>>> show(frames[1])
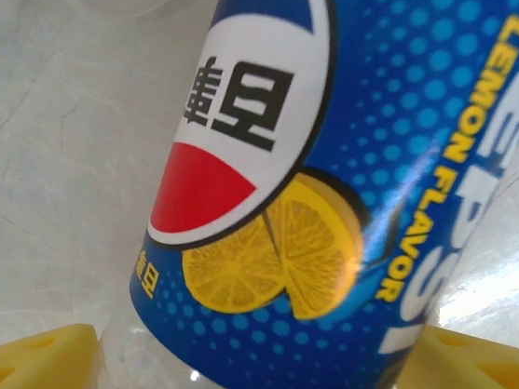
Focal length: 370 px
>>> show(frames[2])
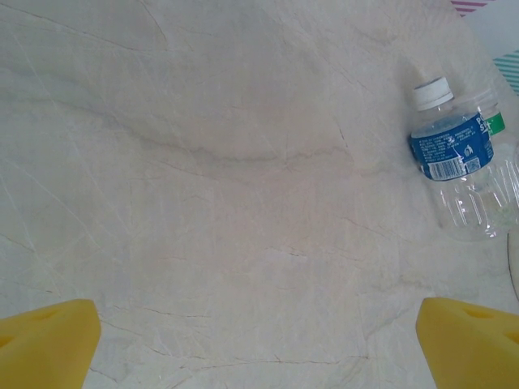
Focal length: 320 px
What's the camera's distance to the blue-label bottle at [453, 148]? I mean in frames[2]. Roughly 286 mm.
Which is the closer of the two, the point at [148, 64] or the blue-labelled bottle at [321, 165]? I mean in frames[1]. The blue-labelled bottle at [321, 165].
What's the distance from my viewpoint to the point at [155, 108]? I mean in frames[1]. Roughly 107 mm.
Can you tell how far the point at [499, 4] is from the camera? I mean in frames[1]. Roughly 51 mm.
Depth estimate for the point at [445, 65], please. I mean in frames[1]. Roughly 52 mm.
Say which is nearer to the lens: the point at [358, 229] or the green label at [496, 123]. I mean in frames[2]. The point at [358, 229].
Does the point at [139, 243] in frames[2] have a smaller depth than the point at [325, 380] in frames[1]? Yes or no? No.
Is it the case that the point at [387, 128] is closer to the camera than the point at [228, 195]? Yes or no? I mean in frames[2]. No.
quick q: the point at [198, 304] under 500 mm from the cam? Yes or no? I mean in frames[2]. Yes.
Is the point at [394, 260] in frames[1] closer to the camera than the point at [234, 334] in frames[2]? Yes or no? Yes.
